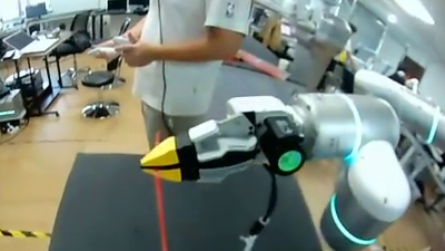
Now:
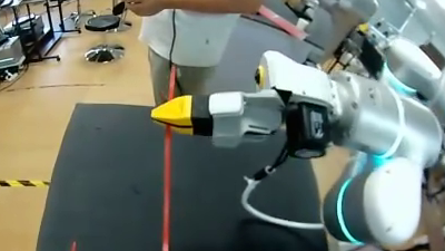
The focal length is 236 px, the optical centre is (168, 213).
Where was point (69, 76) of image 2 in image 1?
[68, 131]
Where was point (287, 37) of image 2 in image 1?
[270, 79]
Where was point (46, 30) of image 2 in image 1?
[45, 86]
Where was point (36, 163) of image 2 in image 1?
[37, 215]
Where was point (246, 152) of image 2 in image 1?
[237, 195]
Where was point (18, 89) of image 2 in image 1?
[19, 143]
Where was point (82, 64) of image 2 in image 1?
[80, 119]
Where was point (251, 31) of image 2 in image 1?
[236, 78]
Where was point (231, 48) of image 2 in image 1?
[219, 97]
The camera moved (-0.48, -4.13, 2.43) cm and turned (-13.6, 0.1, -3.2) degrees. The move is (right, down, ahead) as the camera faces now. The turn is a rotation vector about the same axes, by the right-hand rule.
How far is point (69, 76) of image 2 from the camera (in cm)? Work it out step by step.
Same point in image 1: (68, 131)
Lens distortion: too large to triangulate
Depth by eye ≈ 165.0 cm
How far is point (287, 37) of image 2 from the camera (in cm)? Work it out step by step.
Same point in image 1: (270, 79)
Lens distortion: too large to triangulate
Depth by eye ≈ 104.0 cm
